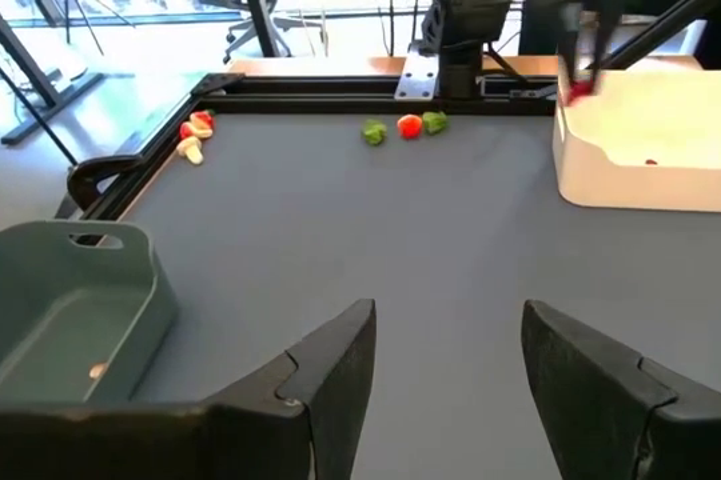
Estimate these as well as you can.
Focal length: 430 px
Input: Give the pixel coordinates of any tray.
Output: (676, 175)
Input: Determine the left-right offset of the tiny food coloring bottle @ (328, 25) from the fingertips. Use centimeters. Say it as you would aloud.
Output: not in the image
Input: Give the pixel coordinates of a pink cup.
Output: not found
